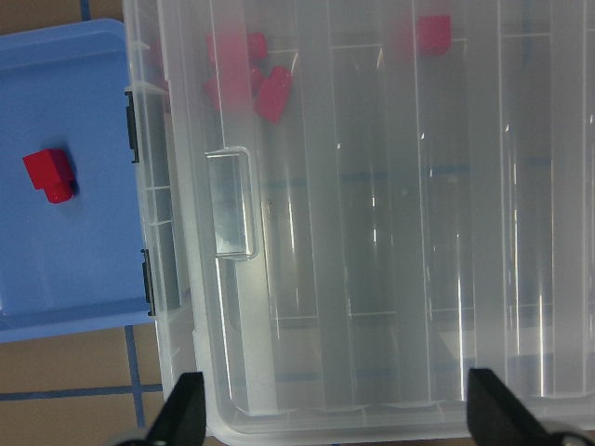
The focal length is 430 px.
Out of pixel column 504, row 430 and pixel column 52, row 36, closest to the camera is pixel column 504, row 430.
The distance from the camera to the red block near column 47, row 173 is 46.6cm.
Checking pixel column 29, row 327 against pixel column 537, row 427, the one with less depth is pixel column 537, row 427.
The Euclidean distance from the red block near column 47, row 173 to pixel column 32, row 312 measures 17.7cm.
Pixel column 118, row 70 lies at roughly 47.9cm from the camera.
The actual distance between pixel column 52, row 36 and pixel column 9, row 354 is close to 37.7cm.
